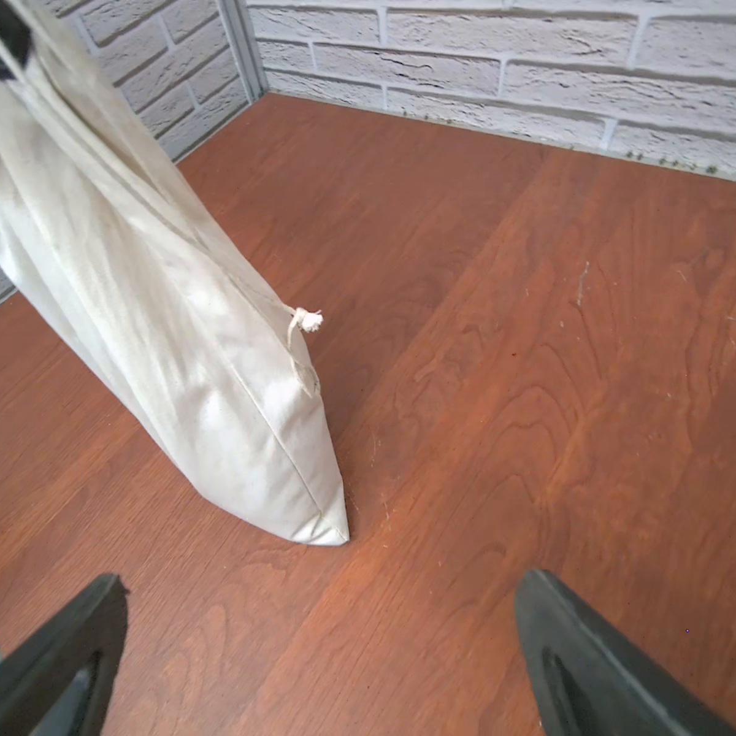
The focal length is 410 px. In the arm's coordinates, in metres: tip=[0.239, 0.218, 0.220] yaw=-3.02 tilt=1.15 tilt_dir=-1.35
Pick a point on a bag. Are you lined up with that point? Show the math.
Bag: at (107, 241)
Where the gripper would land, going straight down: (400, 671)
Gap right in the image: about -0.085 m
Gap up in the image: about 0.116 m
Image right, in the arm's axes = (cos(yaw), sin(yaw)) = (cos(-3.02), sin(-3.02)) = (-0.993, -0.121)
Image up, in the arm's axes = (-sin(yaw), cos(yaw)) = (0.121, -0.993)
Move = gap right * image right + gap up * image up = -0.085 * (-0.993, -0.121) + 0.116 * (0.121, -0.993) = (0.098, -0.105) m
Target = tip + move = (0.239, 0.218) + (0.098, -0.105) = (0.337, 0.113) m
Length of the move = sqrt(0.098^2 + (-0.105)^2) = 0.144 m
Lined up (within 0.02 m)? 0.144 >= 0.02, so no
